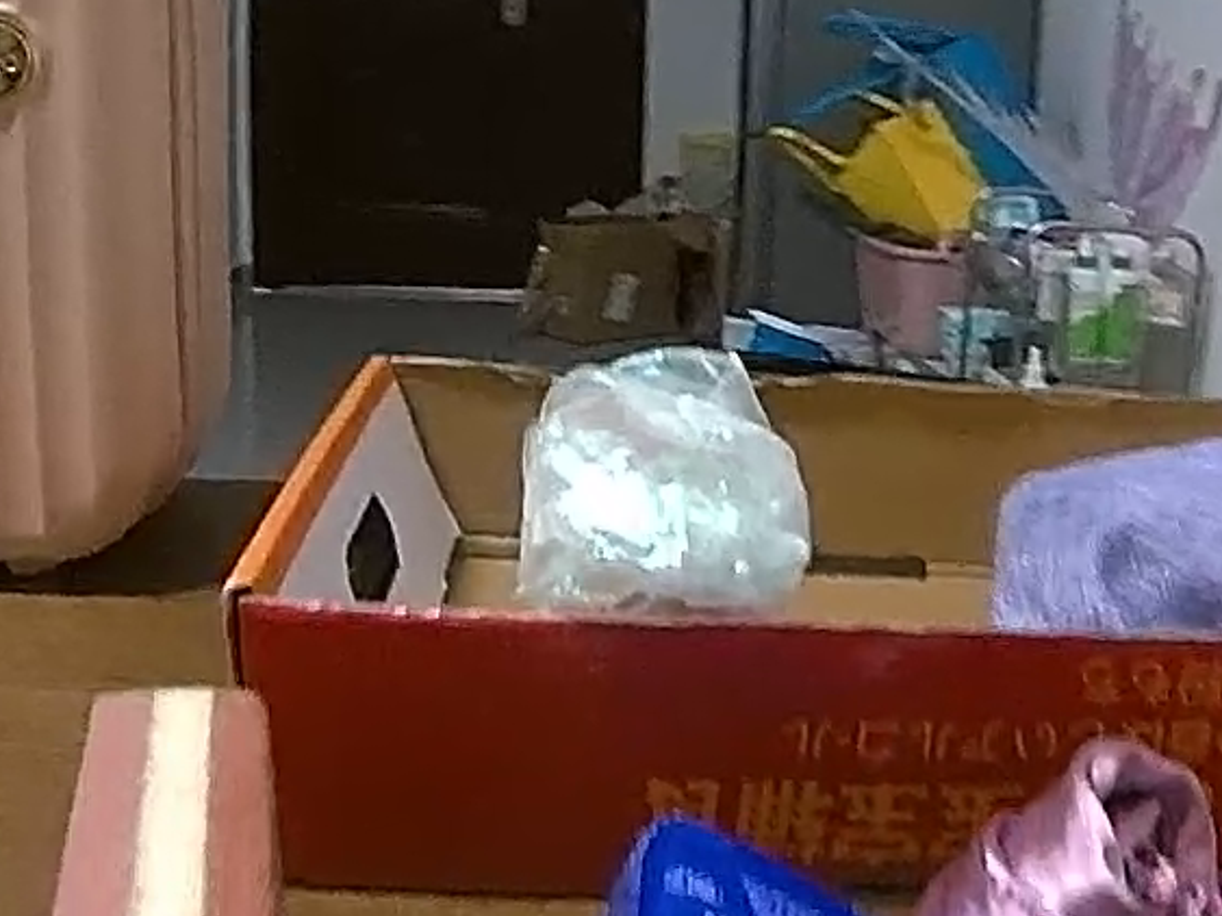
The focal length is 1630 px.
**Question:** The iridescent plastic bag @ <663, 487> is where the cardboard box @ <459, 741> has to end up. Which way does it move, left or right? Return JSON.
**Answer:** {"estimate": "right"}

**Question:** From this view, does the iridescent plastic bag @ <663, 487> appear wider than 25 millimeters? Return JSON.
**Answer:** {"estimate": true}

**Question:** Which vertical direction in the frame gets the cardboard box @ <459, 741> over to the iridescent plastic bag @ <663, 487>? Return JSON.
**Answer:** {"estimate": "up"}

